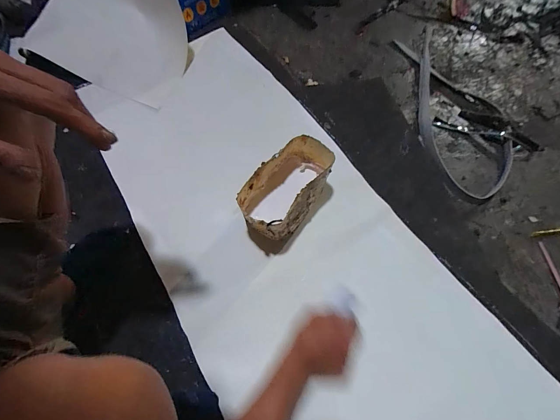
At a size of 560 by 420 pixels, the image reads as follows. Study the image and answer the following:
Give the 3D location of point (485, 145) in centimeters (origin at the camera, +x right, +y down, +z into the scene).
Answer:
(51.2, -15.9, 68.7)

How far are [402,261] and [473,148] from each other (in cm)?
39.5

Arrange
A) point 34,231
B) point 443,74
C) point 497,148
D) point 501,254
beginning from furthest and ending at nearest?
point 443,74, point 497,148, point 501,254, point 34,231

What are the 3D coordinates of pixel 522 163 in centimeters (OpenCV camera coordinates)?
(57.7, -10.9, 65.7)

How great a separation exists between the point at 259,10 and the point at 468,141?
75.5 centimetres

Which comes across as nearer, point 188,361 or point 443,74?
point 188,361

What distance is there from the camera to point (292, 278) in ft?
1.77

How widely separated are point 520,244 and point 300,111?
572 mm

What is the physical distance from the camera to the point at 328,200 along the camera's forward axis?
606 millimetres

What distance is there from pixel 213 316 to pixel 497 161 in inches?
28.91

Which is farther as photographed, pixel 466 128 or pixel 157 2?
pixel 157 2

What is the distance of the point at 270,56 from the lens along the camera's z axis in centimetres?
82.6

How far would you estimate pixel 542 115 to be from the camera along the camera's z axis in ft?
2.43

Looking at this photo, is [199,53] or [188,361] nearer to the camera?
[188,361]

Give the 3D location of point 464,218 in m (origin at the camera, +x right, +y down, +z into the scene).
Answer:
(0.396, 0.019, 0.592)

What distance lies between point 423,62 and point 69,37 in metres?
1.25

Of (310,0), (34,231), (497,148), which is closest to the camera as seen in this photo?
(34,231)

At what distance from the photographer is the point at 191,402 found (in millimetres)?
446

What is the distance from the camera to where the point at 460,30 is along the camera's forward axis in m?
0.87

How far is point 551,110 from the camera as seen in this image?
0.75 meters

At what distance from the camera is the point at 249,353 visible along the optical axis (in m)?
0.48

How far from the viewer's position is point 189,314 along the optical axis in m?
0.52

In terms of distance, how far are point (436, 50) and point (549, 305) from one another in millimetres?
737
